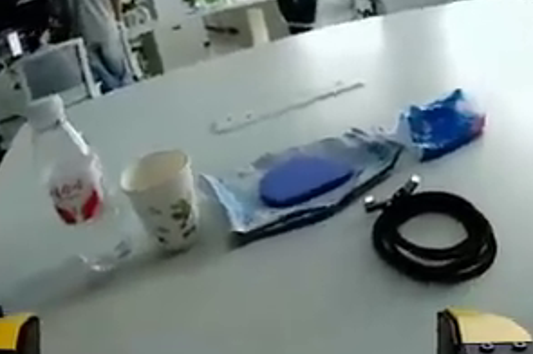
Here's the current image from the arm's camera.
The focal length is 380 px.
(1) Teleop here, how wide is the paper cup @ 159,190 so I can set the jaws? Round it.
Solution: Approx. 0.06m
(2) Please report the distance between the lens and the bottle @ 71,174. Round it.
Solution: Approx. 0.32m
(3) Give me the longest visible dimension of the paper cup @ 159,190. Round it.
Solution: Approx. 0.10m
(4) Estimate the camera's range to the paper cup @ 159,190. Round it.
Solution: Approx. 0.33m
